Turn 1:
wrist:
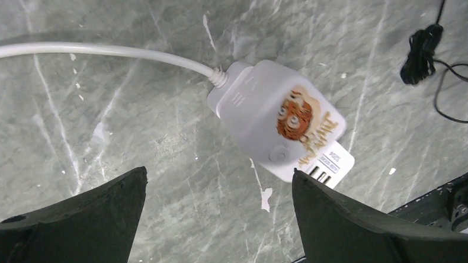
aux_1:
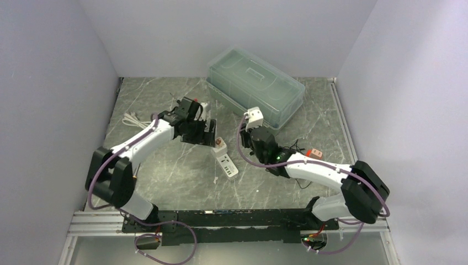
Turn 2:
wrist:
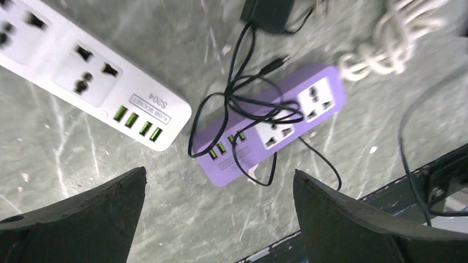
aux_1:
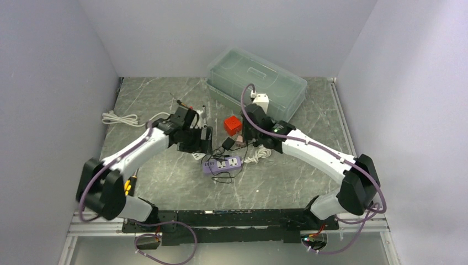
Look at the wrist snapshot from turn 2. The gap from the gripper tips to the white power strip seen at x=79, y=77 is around 12.0 centimetres.
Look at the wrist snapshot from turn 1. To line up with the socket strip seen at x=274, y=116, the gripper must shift right.
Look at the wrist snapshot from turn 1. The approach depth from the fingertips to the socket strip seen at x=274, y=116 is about 2.3 centimetres.
